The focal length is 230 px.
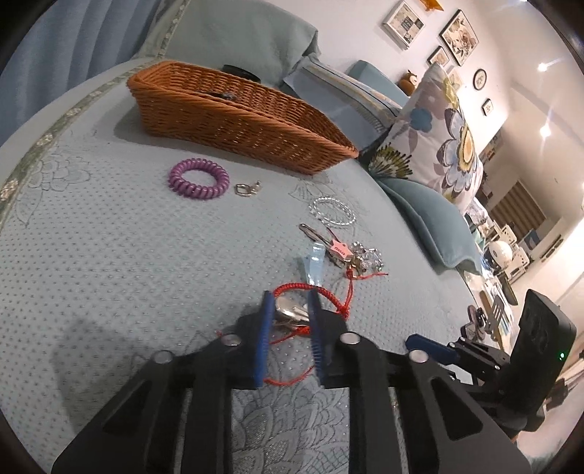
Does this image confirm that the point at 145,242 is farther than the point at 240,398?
Yes

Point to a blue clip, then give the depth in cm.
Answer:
(315, 266), 17.9 cm

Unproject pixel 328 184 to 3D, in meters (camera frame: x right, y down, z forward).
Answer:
(0.052, -0.080, 0.310)

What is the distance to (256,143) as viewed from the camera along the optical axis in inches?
9.07

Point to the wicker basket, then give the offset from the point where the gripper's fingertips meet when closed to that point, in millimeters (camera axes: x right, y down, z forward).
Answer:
(233, 120), offset (-57, -153, 62)

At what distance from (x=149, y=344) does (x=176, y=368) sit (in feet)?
0.138

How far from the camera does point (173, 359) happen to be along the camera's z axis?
2.50 inches

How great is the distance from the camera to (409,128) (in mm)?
443

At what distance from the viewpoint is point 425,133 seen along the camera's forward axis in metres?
0.431

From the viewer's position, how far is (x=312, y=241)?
0.205 meters

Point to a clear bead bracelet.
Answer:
[332,211]

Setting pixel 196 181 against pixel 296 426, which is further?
pixel 196 181

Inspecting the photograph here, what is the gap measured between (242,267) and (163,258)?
0.054 metres

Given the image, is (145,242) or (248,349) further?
(145,242)

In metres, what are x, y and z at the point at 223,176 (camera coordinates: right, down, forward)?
(-0.062, -0.059, 0.191)

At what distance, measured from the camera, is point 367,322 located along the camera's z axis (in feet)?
0.568

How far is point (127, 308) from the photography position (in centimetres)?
9.3

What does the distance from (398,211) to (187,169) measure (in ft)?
1.423

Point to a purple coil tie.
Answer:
[199, 178]

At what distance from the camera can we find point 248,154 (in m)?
0.247

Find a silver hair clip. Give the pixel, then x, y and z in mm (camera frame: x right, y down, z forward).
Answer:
(290, 310), at (-1, 41, 130)

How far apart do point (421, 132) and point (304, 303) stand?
0.515 m

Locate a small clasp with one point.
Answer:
(246, 189)
